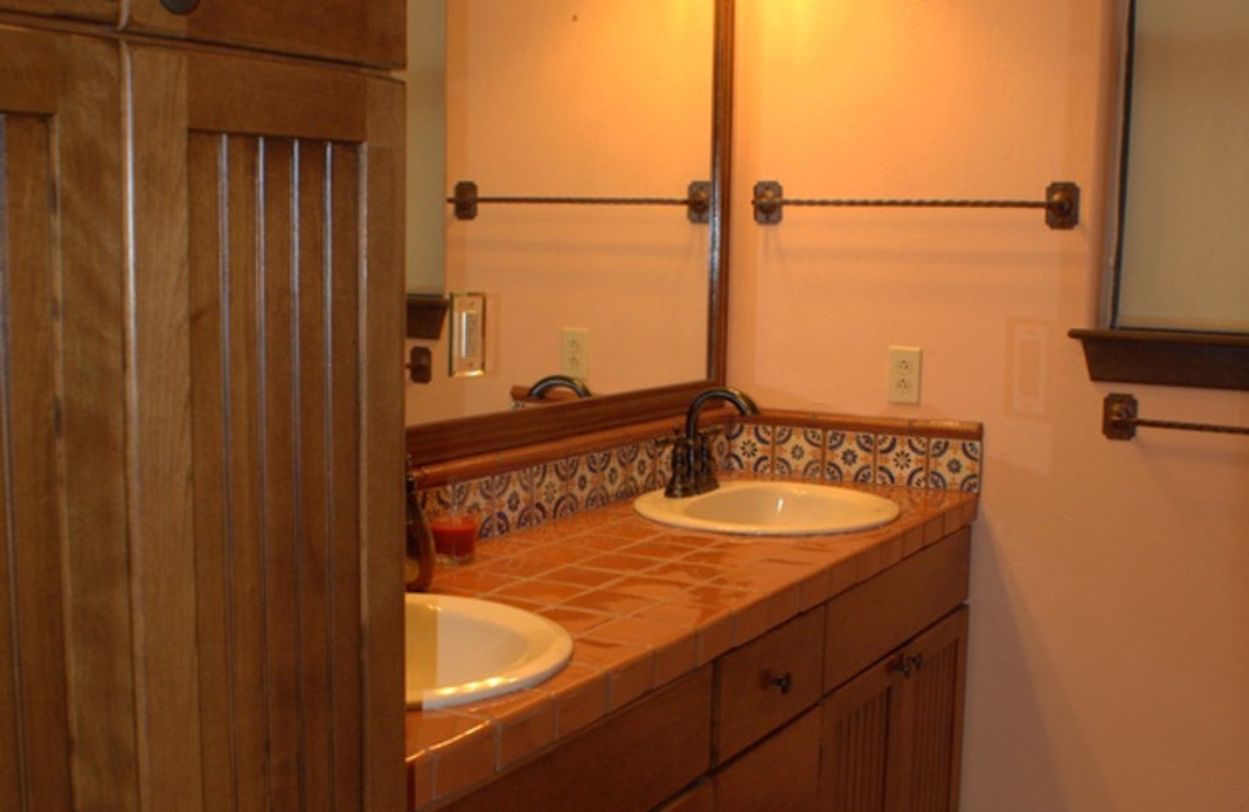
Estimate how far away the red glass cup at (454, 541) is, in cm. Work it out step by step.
Opposite edges: (454, 513), (454, 564)
Real span ~ 6.7 cm
Apparent span = 564 - 513 = 51 px
Focal length ~ 1460 px
Distance from the camera = focal length * real span / apparent span = 1460 * 6.7 / 51 = 191.8 cm
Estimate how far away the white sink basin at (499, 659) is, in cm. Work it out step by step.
Opposite edges: (404, 649), (573, 649)
Real span ~ 18.9 cm
Apparent span = 573 - 404 = 169 px
Distance from the camera = focal length * real span / apparent span = 1460 * 18.9 / 169 = 163.3 cm
